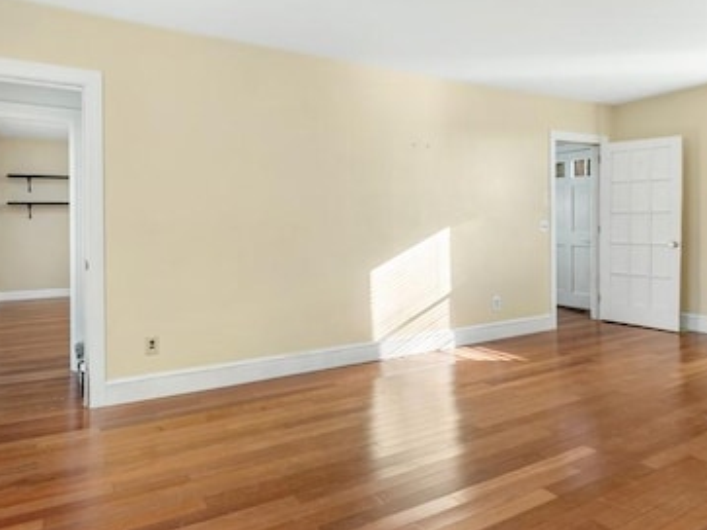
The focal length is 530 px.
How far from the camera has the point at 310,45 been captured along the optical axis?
3.82m

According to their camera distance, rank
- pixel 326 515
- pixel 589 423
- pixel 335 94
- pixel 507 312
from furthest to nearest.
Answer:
pixel 507 312 > pixel 335 94 > pixel 589 423 > pixel 326 515

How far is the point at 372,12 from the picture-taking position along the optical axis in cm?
324

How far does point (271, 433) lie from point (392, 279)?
1993 mm

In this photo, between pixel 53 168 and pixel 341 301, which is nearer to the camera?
pixel 341 301

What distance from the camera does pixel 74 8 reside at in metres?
3.08

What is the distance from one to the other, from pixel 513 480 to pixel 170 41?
327 cm

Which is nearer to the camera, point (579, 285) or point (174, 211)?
point (174, 211)

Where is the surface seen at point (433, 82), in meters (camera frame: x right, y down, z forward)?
(0.71, -1.65, 4.75)

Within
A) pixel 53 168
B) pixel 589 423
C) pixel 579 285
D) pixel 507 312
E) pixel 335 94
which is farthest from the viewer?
pixel 53 168

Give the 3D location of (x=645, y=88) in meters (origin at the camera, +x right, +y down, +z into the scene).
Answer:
(2.88, -1.76, 5.31)

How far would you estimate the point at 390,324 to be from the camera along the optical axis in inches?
181

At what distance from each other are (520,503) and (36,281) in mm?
8151

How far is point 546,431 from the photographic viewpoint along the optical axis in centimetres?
300

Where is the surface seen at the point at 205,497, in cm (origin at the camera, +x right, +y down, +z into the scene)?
(-63, 97, 227)

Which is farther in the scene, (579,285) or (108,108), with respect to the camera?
(579,285)

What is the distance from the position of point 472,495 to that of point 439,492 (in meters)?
0.14

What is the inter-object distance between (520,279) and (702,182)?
2.01 meters

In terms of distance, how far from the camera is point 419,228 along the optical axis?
474 centimetres

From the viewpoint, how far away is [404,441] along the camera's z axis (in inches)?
113

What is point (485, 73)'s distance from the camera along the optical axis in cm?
465

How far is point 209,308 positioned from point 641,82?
14.6 feet

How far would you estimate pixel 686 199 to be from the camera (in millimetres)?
5545
